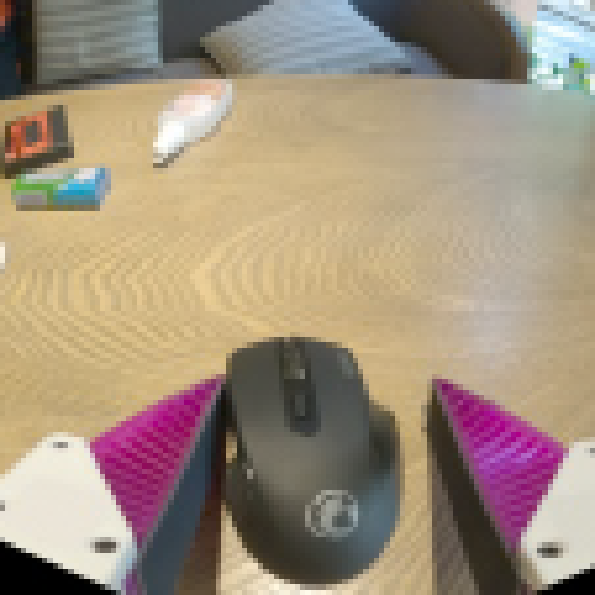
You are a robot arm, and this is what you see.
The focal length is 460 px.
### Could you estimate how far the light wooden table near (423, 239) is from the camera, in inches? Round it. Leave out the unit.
12

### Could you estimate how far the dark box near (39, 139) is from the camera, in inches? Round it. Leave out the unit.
16

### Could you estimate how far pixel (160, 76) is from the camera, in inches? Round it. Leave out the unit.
45

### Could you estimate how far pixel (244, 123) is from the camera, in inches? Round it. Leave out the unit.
17

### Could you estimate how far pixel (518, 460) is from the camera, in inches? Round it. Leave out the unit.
4

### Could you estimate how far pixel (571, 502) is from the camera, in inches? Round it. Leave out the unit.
3

